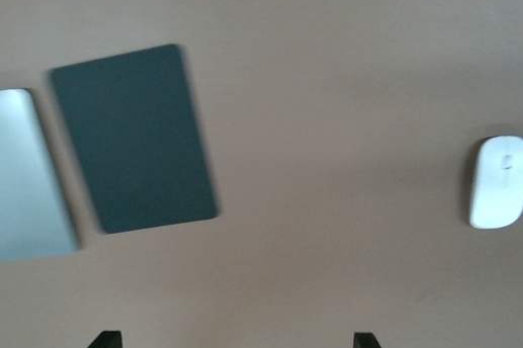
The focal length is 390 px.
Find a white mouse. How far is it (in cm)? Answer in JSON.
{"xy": [505, 159], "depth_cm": 43.7}
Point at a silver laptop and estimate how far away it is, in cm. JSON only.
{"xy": [1, 210], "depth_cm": 49.6}
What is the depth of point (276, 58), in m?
0.426
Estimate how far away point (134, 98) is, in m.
0.446
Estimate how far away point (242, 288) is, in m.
0.531
